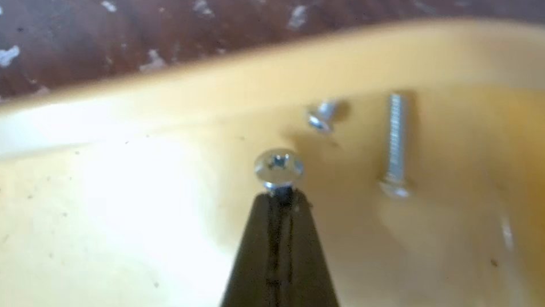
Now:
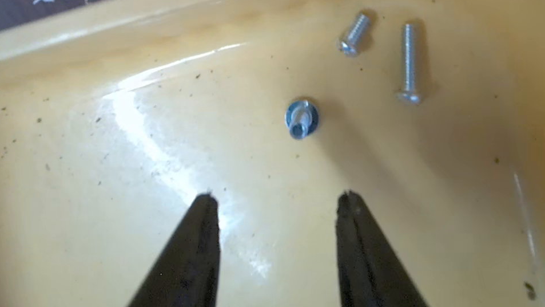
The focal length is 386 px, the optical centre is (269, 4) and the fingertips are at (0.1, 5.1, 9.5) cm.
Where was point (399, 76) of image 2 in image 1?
[382, 159]
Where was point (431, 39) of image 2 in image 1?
[424, 112]
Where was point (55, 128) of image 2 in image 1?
out of view
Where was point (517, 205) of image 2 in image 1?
out of view
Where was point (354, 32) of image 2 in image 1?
[327, 105]
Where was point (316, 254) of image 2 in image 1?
out of view
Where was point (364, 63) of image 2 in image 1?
[338, 137]
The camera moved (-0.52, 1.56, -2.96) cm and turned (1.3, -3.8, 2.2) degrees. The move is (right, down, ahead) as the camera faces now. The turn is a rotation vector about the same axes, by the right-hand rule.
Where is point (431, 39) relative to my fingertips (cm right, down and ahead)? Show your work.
In image 1: (424, 112)
Lens distortion: small
Corrected for the turn = (424, 112) rotated by (-1.3, 3.8, -2.2) degrees = (460, 118)
Shift in y = 118 − 39 = 79 px
Pixels from centre = 118 − 4 = 114 px
Depth = (focal length × move down − pixels from centre × move ahead) ÷ shift = (386 × 1.56 − 114 × (-2.96)) ÷ 79 = (602.16 − (-337.44)) ÷ 79 = 939.6 ÷ 79 = 11.9 cm
Right of the camera = (x − centre x) × depth ÷ focal length = (431 − 269) × 11.9 ÷ 386 = 5.0 cm
Down from the camera = (y − centre y) × depth ÷ focal length = (39 − 4) × 11.9 ÷ 386 = 1.1 cm
From the fingertips = (right, down, depth) − fingertips = (5.0, 1.1, 11.9) − (0.1, 5.1, 9.5) = (4.9, -4.0, 2.4) cm
Between the fingers? no
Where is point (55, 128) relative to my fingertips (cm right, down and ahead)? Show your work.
In image 1: out of view, so can't triangulate
Depth by eye ≈ 14.9 cm
Right of the camera ≈ -8.3 cm
Down from the camera ≈ 4.5 cm
From the fingertips = (right, down, depth) − fingertips = (-8.3, 4.5, 14.9) − (0.1, 5.1, 9.5) = (-8.4, -0.6, 5.4) cm
Between the fingers? no
